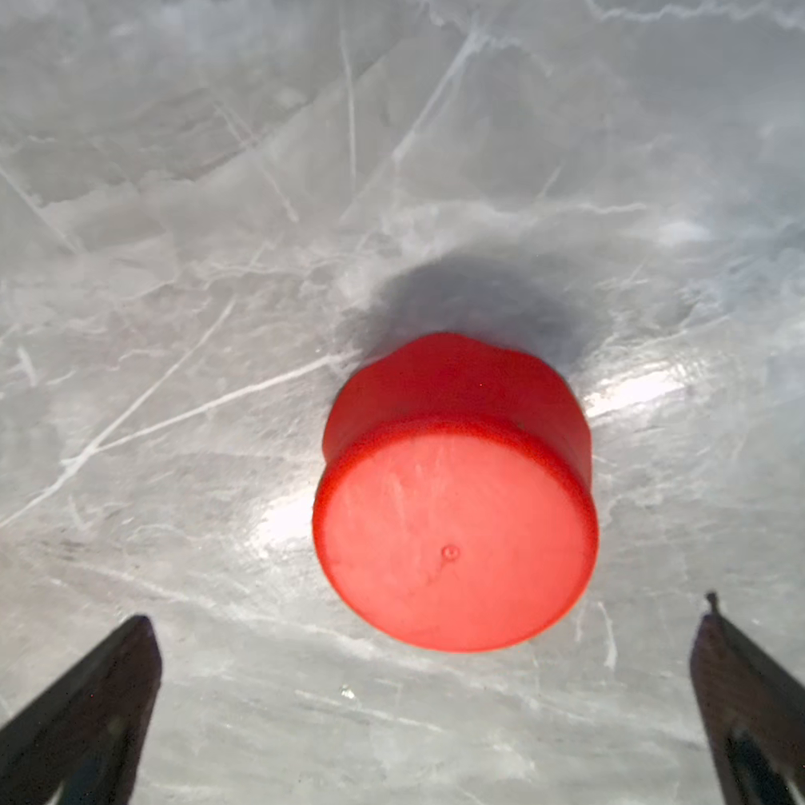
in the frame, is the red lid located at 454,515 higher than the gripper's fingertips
yes
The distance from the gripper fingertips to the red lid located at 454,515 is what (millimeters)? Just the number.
27
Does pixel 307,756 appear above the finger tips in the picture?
no
